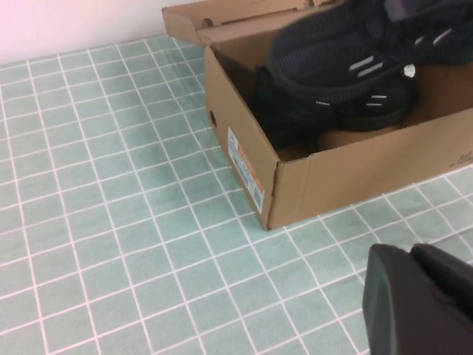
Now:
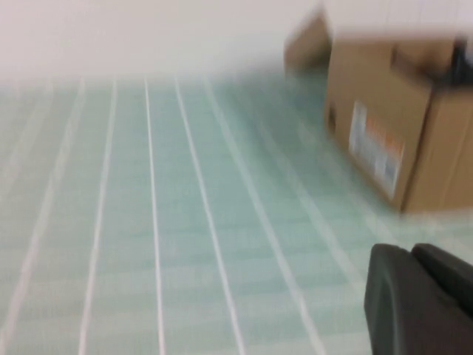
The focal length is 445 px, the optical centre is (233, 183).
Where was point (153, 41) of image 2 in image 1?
[25, 22]
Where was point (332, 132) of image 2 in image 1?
[215, 133]
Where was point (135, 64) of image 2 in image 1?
[12, 47]
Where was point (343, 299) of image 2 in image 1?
[226, 318]
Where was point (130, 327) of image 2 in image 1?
out of view
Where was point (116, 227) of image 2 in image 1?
[45, 277]
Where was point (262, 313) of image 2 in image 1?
[171, 344]
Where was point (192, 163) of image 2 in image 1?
[96, 182]
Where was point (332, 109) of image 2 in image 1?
[212, 112]
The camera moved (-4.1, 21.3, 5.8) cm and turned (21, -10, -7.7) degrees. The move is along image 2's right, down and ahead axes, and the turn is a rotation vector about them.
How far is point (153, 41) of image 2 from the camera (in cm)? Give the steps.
Match in image 1: (25, 22)
Lens distortion: small
Without the rotation = (25, 22) rotated by (-21, 10, 7.7) degrees = (134, 178)
Shift in y = 178 - 41 = 137 px
Pixels from centre = 178 - 183 = -5 px
Depth = (focal length × move down - pixels from centre × move ahead) / shift = (445 × 21.3 - (-5) × 5.8) / 137 = (9478.5 - (-29)) / 137 = 9507.5 / 137 = 69.4 cm
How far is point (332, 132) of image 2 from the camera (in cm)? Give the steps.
Match in image 1: (215, 133)
Lens distortion: small
Without the rotation = (215, 133) rotated by (-21, 10, 7.7) degrees = (290, 302)
Shift in y = 302 - 132 = 170 px
Pixels from centre = 302 - 183 = 119 px
Depth = (focal length × move down - pixels from centre × move ahead) / shift = (445 × 21.3 - 119 × 5.8) / 170 = (9478.5 - 690.2) / 170 = 8788.3 / 170 = 51.7 cm
